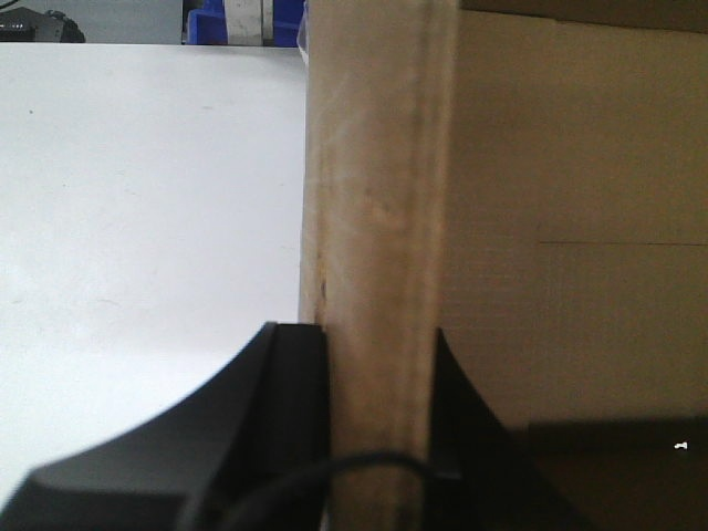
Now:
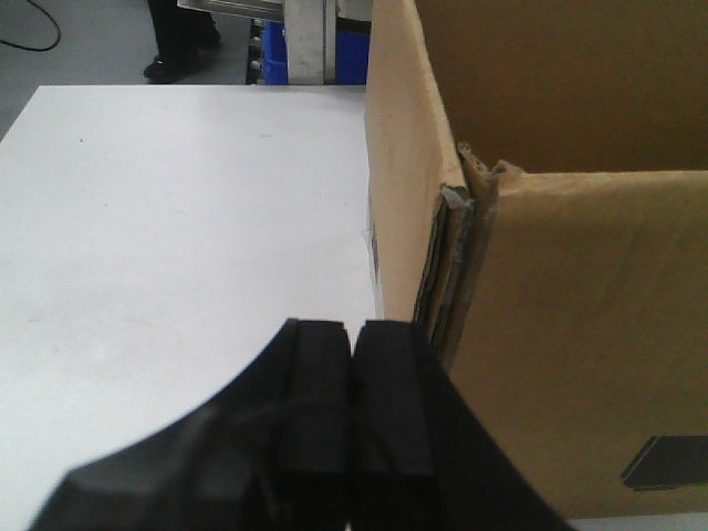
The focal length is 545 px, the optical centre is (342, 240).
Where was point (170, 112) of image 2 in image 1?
[114, 77]
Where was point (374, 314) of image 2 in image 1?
[302, 295]
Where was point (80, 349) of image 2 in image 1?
[61, 327]
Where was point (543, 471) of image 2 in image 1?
hidden
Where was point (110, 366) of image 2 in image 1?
[88, 342]
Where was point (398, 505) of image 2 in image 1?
on the gripper
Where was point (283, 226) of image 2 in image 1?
[227, 207]
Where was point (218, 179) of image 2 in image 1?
[166, 157]
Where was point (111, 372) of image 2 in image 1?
[90, 347]
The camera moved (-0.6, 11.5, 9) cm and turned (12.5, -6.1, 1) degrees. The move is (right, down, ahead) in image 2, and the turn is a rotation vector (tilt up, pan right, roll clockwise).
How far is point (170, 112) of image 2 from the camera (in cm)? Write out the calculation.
Same point in image 1: (114, 77)
Lens distortion: small
Without the rotation = (114, 77) rotated by (-12.5, 6.1, -1) degrees = (185, 207)
Shift in y = 207 - 112 = 95 px
Pixels from centre = 207 - 240 = -33 px
Depth = (focal length * move down - pixels from centre * move ahead) / shift = (545 * 11.5 - (-33) * 9) / 95 = (6267.5 - (-297)) / 95 = 6564.5 / 95 = 69.1 cm
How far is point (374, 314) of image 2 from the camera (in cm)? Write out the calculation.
Same point in image 1: (302, 295)
Lens distortion: small
Without the rotation = (302, 295) rotated by (-12.5, 6.1, -1) degrees = (362, 420)
Shift in y = 420 - 314 = 106 px
Pixels from centre = 420 - 240 = 180 px
Depth = (focal length * move down - pixels from centre * move ahead) / shift = (545 * 11.5 - 180 * 9) / 106 = (6267.5 - 1620) / 106 = 4647.5 / 106 = 43.8 cm
